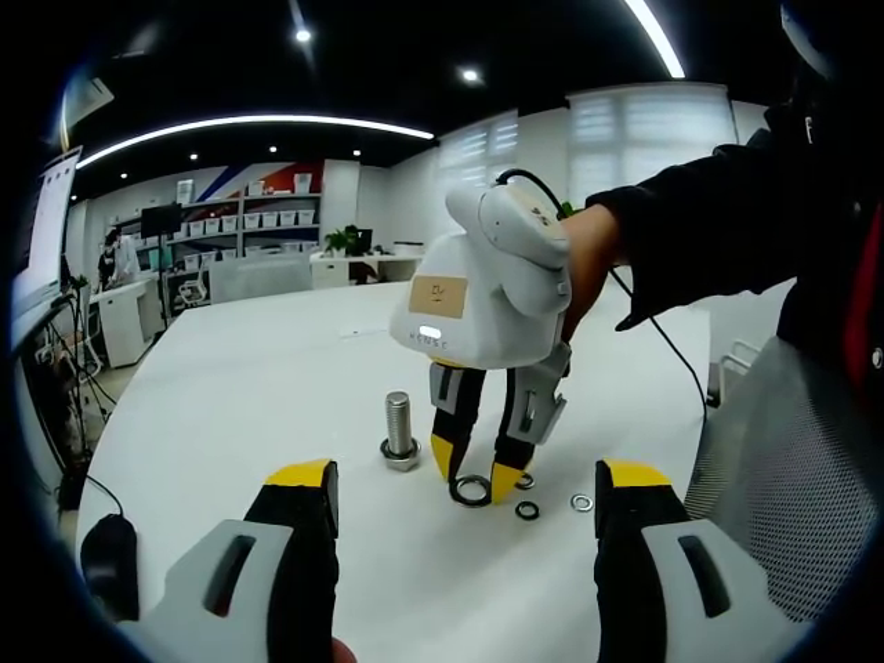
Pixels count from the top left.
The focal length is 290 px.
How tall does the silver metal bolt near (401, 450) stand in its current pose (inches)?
2.6in.
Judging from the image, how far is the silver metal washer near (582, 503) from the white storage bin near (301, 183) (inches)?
211.1in.
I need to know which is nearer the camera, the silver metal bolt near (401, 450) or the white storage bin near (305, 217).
The silver metal bolt.
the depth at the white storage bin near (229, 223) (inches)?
128.2in.
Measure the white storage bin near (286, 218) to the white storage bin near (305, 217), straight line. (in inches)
13.6in.
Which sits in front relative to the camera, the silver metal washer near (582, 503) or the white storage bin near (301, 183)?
The silver metal washer.
